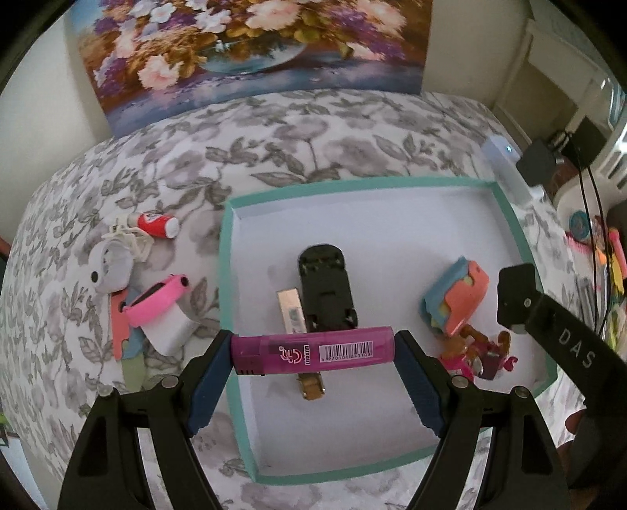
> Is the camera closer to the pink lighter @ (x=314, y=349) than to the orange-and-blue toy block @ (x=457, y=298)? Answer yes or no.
yes
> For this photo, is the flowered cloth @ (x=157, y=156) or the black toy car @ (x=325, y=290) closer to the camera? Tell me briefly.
The black toy car, I think.
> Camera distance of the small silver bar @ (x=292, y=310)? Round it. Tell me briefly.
Looks like 17 centimeters.
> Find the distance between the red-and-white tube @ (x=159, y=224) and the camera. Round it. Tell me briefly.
Roughly 21 centimeters.
